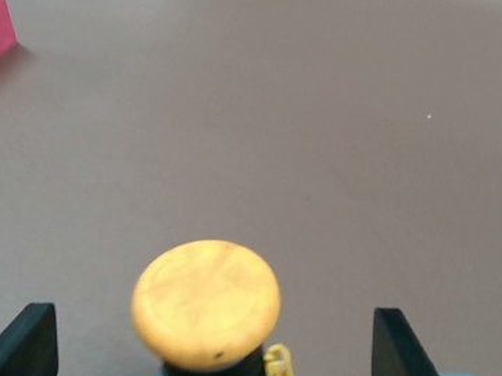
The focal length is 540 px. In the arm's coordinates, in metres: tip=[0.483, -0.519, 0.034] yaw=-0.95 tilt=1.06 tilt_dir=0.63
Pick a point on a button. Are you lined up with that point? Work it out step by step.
Button: at (208, 330)
Spot straight below the gripper: (216, 338)
Gap right in the picture: about 0.001 m
Gap up in the picture: about -0.022 m
Picture right, in the arm's axes = (cos(yaw), sin(yaw)) = (cos(-0.95), sin(-0.95)) = (0.582, -0.813)
Picture up, in the arm's axes = (-sin(yaw), cos(yaw)) = (0.813, 0.582)
Move = gap right * picture right + gap up * picture up = 0.001 * (0.582, -0.813) + (-0.022) * (0.813, 0.582) = (-0.017, -0.014) m
New position = tip + move = (0.483, -0.519) + (-0.017, -0.014) = (0.466, -0.533) m
Distance to move = sqrt((-0.017)^2 + (-0.014)^2) = 0.022 m
Lined up (within 0.02 m)? 0.022 >= 0.02, so no
